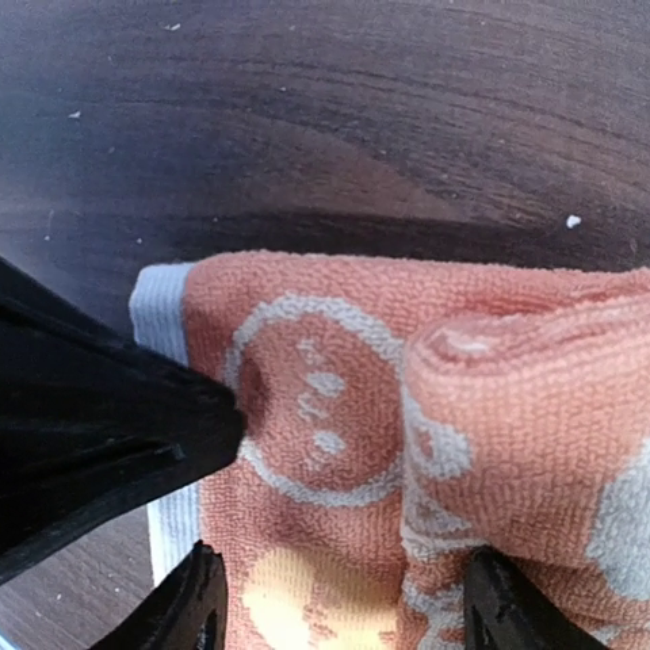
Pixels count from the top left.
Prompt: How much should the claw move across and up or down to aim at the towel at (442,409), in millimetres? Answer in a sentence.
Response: Relative to where the gripper currently aims, the towel lies 14 millimeters to the right and 48 millimeters up.

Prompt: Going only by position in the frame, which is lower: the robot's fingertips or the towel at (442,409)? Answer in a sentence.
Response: In the frame, the robot's fingertips appear lower than the towel at (442,409).

